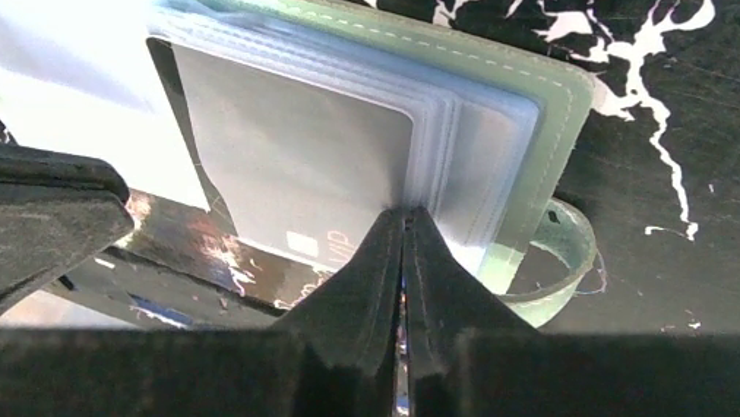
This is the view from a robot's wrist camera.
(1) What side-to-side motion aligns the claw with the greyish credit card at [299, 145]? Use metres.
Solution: 0.023 m left
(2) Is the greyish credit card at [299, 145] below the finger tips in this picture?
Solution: no
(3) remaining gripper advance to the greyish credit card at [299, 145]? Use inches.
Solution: 0.4 in
